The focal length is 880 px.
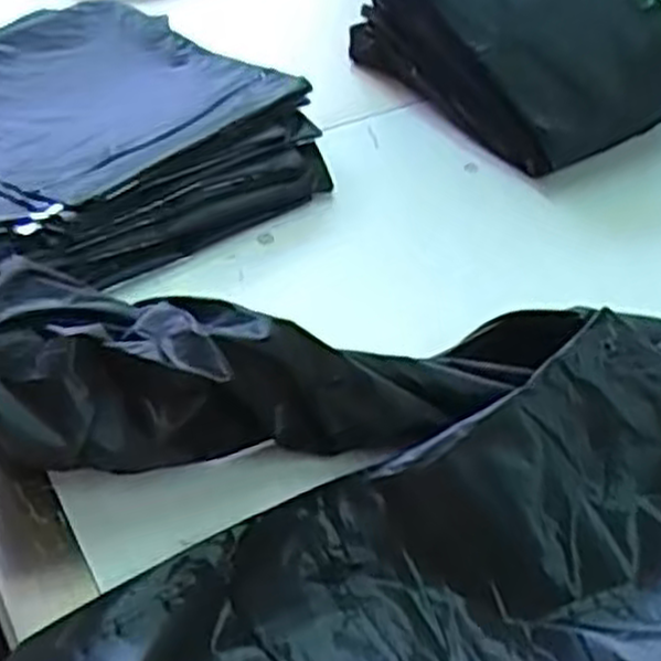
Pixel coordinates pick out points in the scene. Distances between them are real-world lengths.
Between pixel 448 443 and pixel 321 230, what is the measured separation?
11.58 inches

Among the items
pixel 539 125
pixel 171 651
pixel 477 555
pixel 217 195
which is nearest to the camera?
pixel 171 651

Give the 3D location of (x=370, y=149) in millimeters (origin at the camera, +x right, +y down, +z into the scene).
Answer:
(37, -168, 813)

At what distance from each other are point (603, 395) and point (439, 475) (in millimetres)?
114

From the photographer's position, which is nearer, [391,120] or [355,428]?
[355,428]

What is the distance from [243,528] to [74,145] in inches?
16.15

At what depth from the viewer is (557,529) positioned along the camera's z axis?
52.2 centimetres

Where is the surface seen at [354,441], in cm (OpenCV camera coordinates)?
(1.5, 7.1, 57.0)

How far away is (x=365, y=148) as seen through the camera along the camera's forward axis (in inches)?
32.02

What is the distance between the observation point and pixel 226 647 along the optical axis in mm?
487

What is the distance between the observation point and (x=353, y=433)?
565 mm

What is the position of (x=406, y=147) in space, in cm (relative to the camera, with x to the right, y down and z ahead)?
(7.1, -17.2, 82.6)

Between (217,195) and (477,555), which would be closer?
(477,555)

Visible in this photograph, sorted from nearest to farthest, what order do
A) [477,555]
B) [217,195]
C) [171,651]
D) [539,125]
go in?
[171,651], [477,555], [217,195], [539,125]

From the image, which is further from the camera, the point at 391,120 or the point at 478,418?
the point at 391,120

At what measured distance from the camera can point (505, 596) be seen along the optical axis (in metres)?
0.515

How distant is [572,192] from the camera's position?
0.833 meters

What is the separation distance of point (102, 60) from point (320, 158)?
269 millimetres

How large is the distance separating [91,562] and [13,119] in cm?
45.9

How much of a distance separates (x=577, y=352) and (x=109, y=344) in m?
0.281

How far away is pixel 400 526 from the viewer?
1.709 feet

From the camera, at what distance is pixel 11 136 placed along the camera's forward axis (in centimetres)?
78.6

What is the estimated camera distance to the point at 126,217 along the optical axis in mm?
683
